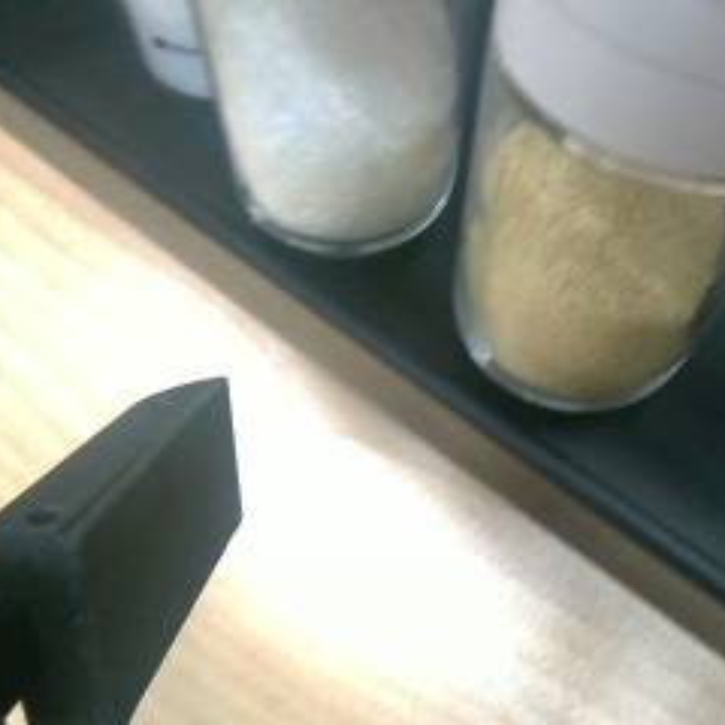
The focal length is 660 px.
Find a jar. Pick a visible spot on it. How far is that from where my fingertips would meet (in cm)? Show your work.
Where the fingertips would meet: at (512, 413), depth ≈ 11.2 cm
Jar: at (336, 67), depth ≈ 11.8 cm
Forward = object depth - fingertip depth = 11.8 - 11.2 = 0.6 cm
Right of the fingertips ≈ -3.1 cm
Down from the fingertips ≈ -6.2 cm
Straight-line distance = √(forward² + right² + down²) = √(0.6² + (-3.1)² + (-6.2)²) = 7.0 cm
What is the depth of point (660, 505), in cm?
13.7
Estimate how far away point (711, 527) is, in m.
0.14
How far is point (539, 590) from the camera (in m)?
0.14
